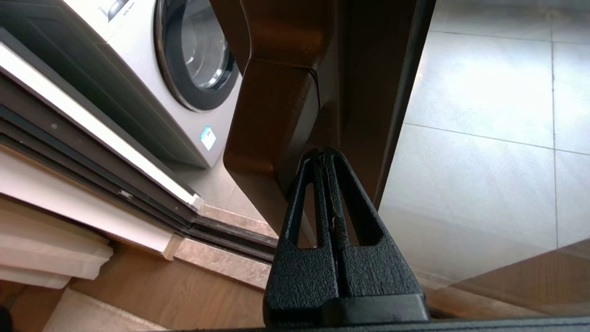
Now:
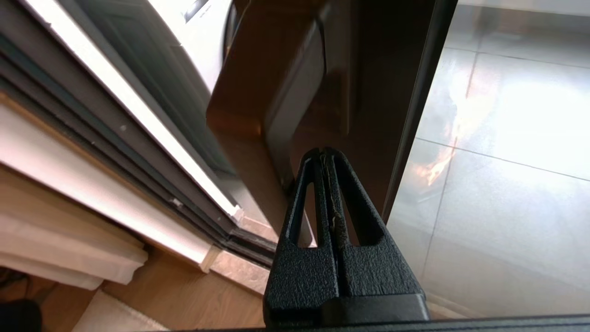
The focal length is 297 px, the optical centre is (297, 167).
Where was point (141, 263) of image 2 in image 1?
[106, 258]
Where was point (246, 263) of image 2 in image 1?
[208, 247]
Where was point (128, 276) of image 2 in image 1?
[95, 271]
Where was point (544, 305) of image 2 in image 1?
[471, 256]
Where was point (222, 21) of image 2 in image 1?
[148, 18]
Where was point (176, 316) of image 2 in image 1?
[144, 304]
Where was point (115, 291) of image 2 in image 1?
[83, 287]
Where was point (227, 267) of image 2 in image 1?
[189, 253]
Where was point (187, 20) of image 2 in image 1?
[110, 18]
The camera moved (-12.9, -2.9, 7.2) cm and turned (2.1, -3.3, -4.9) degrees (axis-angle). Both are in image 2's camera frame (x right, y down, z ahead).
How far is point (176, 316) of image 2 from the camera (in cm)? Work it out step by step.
Same point in image 1: (144, 304)
Lens distortion: small
Without the rotation = (144, 304) rotated by (-2.1, 3.3, 4.9) degrees = (151, 300)
Shift in x = 151 - 176 = -25 px
Pixels from centre = 151 - 297 = -146 px
Depth = (focal length * move right - pixels from centre * move ahead) / shift = (297 * (-12.9) - (-146) * 7.2) / (-25) = (-3831.3 - (-1051.2)) / (-25) = -2780.1 / (-25) = 111.2 cm
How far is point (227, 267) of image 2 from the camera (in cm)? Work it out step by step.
Same point in image 1: (189, 253)
Lens distortion: small
Without the rotation = (189, 253) rotated by (-2.1, 3.3, 4.9) degrees = (200, 254)
Shift in x = 200 - 227 = -27 px
Pixels from centre = 200 - 297 = -97 px
Depth = (focal length * move right - pixels from centre * move ahead) / shift = (297 * (-12.9) - (-97) * 7.2) / (-27) = (-3831.3 - (-698.4)) / (-27) = -3132.9 / (-27) = 116.0 cm
